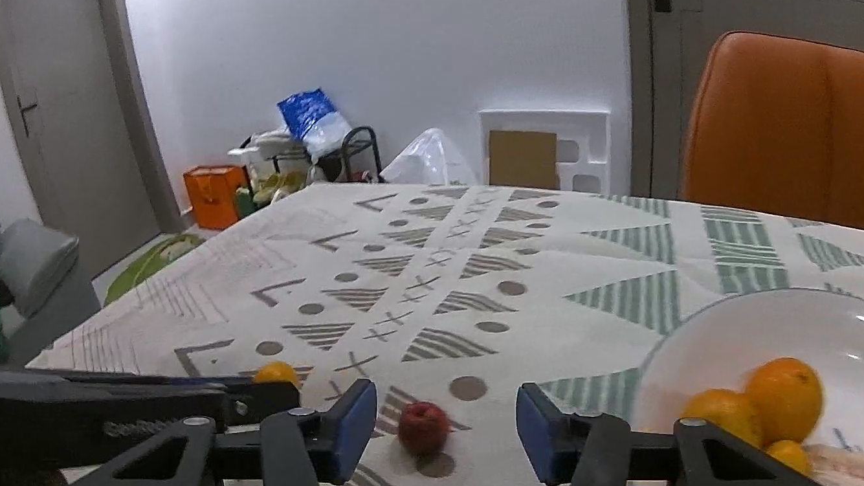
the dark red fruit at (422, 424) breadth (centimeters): 2.3
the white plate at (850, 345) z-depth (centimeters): 18.6
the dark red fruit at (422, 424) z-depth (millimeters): 208
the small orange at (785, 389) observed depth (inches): 6.3
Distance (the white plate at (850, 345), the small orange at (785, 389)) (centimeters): 7.9
